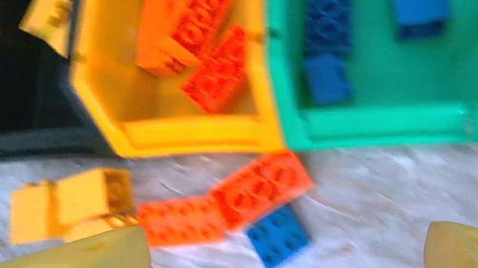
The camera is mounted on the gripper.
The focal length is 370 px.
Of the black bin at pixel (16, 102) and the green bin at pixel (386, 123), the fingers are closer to the green bin.
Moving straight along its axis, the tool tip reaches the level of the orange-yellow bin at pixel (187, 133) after 0.14m.
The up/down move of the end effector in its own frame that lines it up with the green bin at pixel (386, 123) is 0.03m down.
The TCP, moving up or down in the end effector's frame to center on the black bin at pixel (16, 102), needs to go 0.06m down.
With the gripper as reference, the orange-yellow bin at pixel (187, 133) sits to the left.
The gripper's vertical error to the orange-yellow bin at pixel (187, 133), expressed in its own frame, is 0.05m down.
